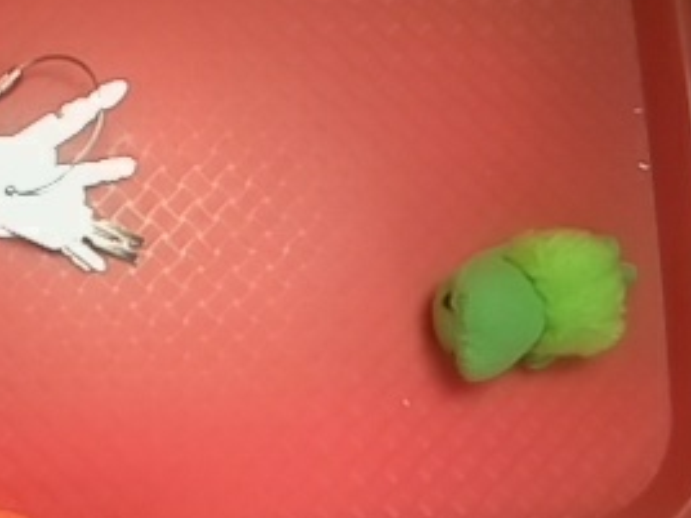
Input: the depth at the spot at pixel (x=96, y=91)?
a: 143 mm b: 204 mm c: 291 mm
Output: c
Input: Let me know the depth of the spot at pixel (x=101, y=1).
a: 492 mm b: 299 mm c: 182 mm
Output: b
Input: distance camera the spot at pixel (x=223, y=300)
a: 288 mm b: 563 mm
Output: a
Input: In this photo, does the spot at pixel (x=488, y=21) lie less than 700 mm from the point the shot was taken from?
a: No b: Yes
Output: b
